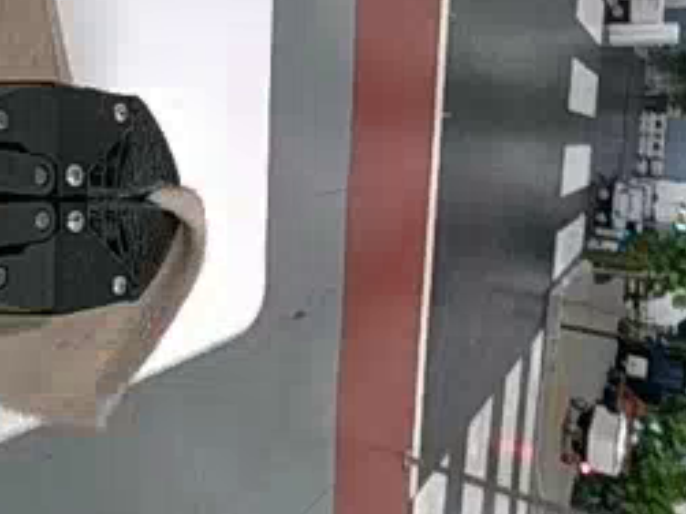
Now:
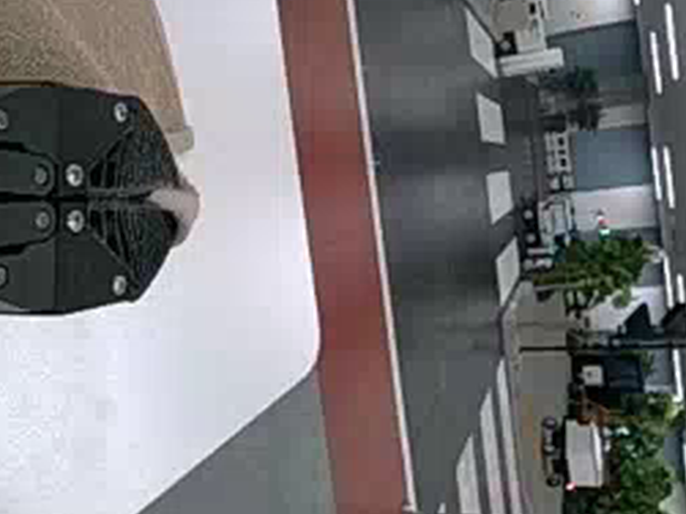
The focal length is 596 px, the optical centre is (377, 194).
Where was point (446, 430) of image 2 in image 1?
[467, 386]
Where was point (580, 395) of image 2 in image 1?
[619, 382]
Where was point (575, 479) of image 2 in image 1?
[591, 462]
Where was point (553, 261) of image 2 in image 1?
[620, 245]
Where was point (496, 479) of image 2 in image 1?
[509, 445]
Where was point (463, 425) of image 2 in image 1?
[485, 385]
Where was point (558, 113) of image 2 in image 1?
[662, 94]
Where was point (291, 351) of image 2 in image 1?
[218, 308]
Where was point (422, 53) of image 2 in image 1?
[520, 7]
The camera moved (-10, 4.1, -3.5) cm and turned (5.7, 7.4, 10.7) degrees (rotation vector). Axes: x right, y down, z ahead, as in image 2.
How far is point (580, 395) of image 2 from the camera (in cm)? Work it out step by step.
Same point in image 1: (619, 382)
Lens distortion: small
Corrected for the turn = (619, 382) rotated by (-5.7, -7.4, -10.7) degrees = (575, 397)
Parallax in x = 575 − 580 = -5 px, too small to triangulate
Depth by eye ≈ 1278.9 cm
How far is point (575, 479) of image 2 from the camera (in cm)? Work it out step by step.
Same point in image 1: (591, 462)
Lens distortion: small
Corrected for the turn = (591, 462) rotated by (-5.7, -7.4, -10.7) degrees = (567, 485)
Parallax in x = 567 − 575 = -8 px, too small to triangulate
Depth by eye ≈ 732.5 cm
